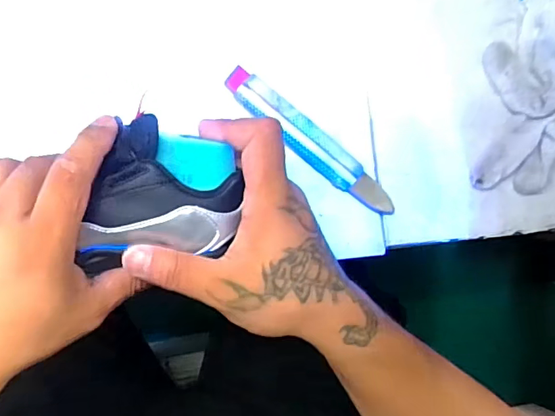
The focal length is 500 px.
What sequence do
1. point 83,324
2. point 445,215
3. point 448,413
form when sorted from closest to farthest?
point 83,324, point 448,413, point 445,215

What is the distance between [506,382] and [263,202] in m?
1.412

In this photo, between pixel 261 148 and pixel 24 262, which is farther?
pixel 261 148

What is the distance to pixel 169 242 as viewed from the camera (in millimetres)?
302

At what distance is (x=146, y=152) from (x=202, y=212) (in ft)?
0.159

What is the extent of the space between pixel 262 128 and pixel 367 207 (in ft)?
0.517

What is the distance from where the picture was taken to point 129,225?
0.293 metres

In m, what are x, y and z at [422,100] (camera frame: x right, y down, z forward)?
(0.119, -0.088, 0.439)

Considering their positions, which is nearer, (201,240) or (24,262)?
(24,262)

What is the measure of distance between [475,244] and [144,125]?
1073 mm

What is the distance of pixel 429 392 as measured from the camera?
1.013 feet

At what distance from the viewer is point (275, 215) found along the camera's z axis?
0.290 m

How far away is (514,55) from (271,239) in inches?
11.87

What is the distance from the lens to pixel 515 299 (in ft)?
4.591

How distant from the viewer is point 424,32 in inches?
17.58

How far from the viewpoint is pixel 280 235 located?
28.8 cm

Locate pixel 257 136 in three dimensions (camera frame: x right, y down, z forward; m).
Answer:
(-0.012, -0.041, 0.290)

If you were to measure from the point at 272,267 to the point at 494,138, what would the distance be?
0.263 meters

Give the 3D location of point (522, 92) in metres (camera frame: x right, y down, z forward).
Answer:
(0.202, -0.094, 0.451)

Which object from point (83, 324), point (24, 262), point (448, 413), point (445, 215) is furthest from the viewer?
point (445, 215)

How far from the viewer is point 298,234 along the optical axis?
294 mm

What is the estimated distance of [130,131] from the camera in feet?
0.960
